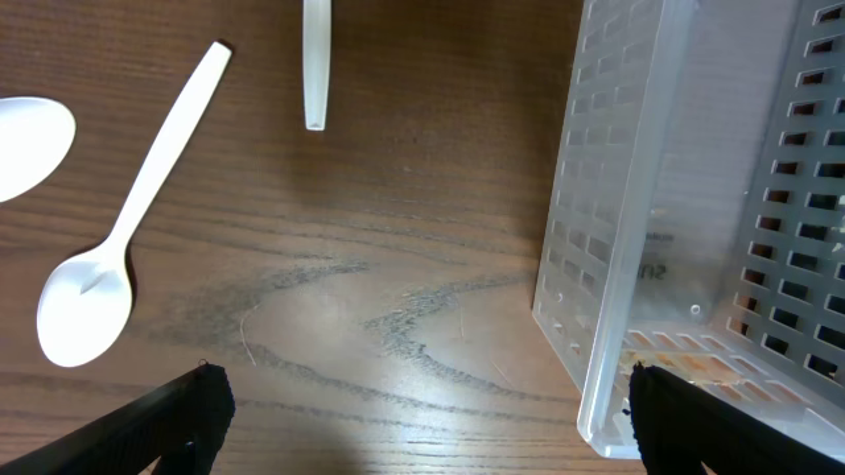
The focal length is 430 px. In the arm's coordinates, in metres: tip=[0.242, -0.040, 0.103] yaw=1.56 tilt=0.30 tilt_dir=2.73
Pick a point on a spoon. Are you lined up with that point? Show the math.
Spoon: at (36, 120)
Spot straight below the gripper: (396, 264)
Gap right in the picture ≈ -0.151 m
Gap up in the picture ≈ 0.066 m
Picture right, in the arm's axes = (cos(yaw), sin(yaw)) = (cos(1.56), sin(1.56)) = (0.011, 1.000)
Picture up, in the arm's axes = (-sin(yaw), cos(yaw)) = (-1.000, 0.011)
Move = gap right * picture right + gap up * picture up = -0.151 * (0.011, 1.000) + 0.066 * (-1.000, 0.011) = (-0.068, -0.150) m
Goal = tip + move = (0.242, -0.040) + (-0.068, -0.150) = (0.174, -0.190) m
Distance to move = sqrt((-0.068)^2 + (-0.150)^2) = 0.165 m
Lined up (within 0.02 m)? 0.165 >= 0.02, so no
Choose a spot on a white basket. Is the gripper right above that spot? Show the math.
White basket: at (691, 283)
Spot straight below the gripper: (396, 264)
Gap right in the picture ≈ 0.155 m
Gap up in the picture ≈ -0.012 m
Picture right, in the arm's axes = (cos(yaw), sin(yaw)) = (cos(1.56), sin(1.56)) = (0.011, 1.000)
Picture up, in the arm's axes = (-sin(yaw), cos(yaw)) = (-1.000, 0.011)
Move = gap right * picture right + gap up * picture up = 0.155 * (0.011, 1.000) + (-0.012) * (-1.000, 0.011) = (0.014, 0.155) m
Goal = tip + move = (0.242, -0.040) + (0.014, 0.155) = (0.256, 0.115) m
Distance to move = sqrt(0.014^2 + 0.155^2) = 0.156 m
Lined up (within 0.02 m)? 0.156 >= 0.02, so no
